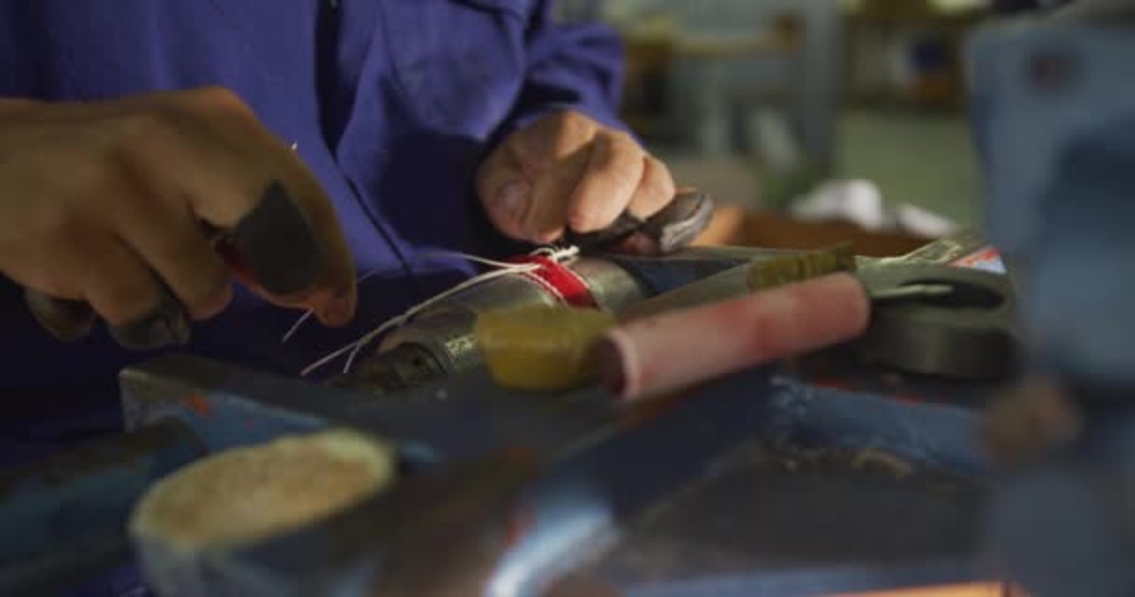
<question>Does the red thread at (559, 280) sit beyond the 1000 mm mark from the camera?</question>
<answer>No</answer>
<question>is the point at (1025, 55) further away than 900 mm from cam</question>
<answer>No</answer>
<question>How far does the point at (723, 360) lie from the point of view of this shot? [millimetres] Just the number.</question>
<answer>518</answer>
<question>At what distance from the camera does the point at (575, 364) appear? [millimetres] Just the number.</question>
<answer>526</answer>
